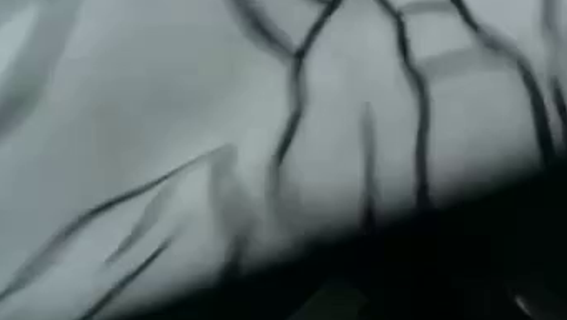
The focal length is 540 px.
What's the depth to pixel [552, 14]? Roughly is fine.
13 cm.
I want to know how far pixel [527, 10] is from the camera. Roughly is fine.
13 cm.
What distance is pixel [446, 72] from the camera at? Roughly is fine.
14 cm.
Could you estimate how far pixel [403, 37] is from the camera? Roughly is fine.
14 cm.
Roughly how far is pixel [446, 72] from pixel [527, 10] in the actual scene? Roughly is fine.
3 cm.
